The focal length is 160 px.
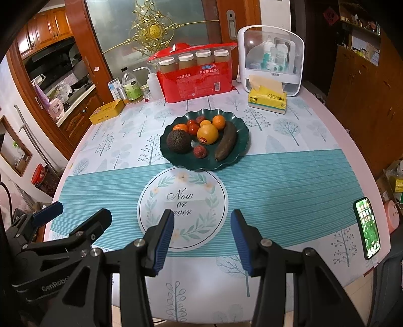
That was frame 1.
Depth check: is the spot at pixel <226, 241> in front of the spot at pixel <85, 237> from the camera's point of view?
No
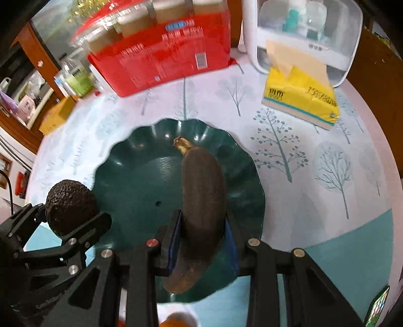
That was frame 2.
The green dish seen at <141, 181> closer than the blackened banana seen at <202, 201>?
No
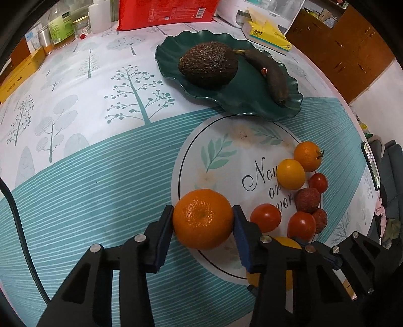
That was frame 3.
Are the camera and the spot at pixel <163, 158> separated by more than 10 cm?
Yes
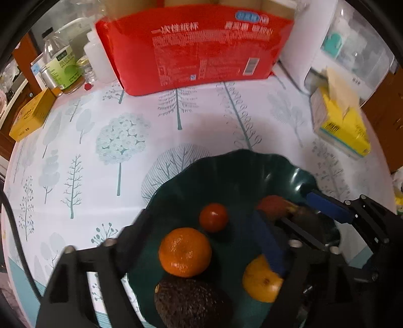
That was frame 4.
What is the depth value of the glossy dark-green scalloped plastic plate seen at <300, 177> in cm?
About 15.5 cm
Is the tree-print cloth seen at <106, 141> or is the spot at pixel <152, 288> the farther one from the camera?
The tree-print cloth seen at <106, 141>
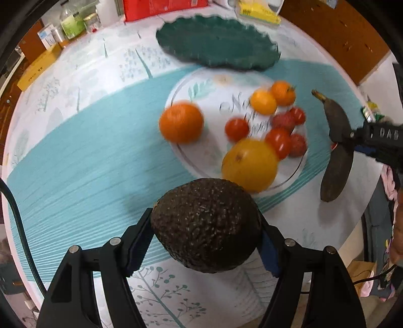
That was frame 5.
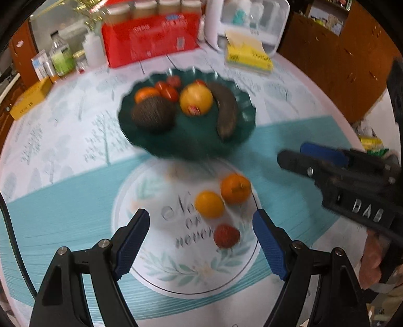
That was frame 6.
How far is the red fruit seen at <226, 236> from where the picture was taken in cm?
About 16.3 cm
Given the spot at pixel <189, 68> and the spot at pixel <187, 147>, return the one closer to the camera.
The spot at pixel <187, 147>
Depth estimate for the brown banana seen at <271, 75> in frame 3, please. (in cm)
About 19.3 cm
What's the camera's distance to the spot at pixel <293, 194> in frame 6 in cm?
About 22.4 cm
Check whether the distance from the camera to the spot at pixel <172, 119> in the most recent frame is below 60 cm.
Yes
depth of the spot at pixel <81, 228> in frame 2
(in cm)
About 8.6 cm
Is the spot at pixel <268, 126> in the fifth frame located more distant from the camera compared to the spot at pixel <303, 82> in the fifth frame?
No
